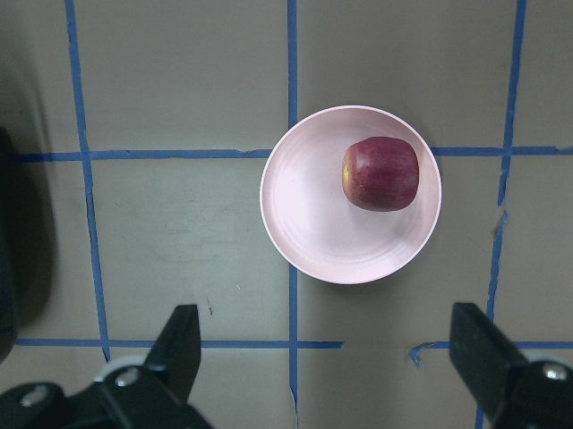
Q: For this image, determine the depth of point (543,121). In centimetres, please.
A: 45.7 centimetres.
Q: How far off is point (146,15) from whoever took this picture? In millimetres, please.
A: 448 millimetres.
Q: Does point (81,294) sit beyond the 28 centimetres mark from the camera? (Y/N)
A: Y.
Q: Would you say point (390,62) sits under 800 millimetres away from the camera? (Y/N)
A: Y.
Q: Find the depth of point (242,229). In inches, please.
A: 19.4 inches.
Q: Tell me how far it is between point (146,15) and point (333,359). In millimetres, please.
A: 453 millimetres.
